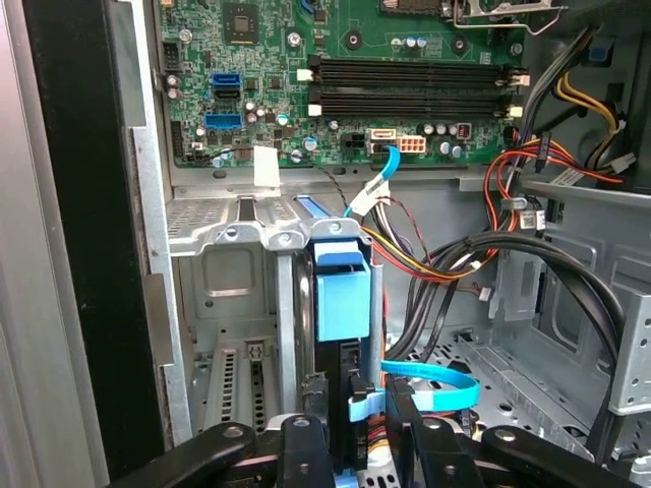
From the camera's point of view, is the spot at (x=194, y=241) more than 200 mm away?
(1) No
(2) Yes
(1)
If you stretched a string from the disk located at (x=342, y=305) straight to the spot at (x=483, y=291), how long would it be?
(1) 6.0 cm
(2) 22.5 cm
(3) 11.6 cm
(2)
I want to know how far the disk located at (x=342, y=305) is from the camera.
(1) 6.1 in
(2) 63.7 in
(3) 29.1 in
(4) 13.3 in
(1)
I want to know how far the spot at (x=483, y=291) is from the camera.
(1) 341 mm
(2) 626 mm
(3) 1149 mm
(1)
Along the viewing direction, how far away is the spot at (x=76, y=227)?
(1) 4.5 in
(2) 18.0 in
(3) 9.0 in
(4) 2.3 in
(1)
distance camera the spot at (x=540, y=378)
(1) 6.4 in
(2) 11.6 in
(2)
